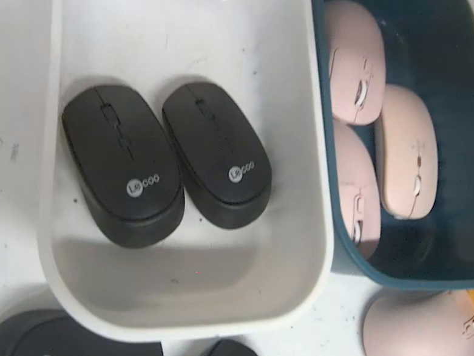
Query: How far does the blue bin at [444, 251] lie from the point of view of this shot (cm)? Round it.
Result: 33
Query: I'm about to grab the black mouse at [116, 137]. How wide is it (cm)? Round it.
Result: 6
Query: How long is the black mouse at [116, 137], measured along its longest visible side (cm)? Round it.
Result: 10
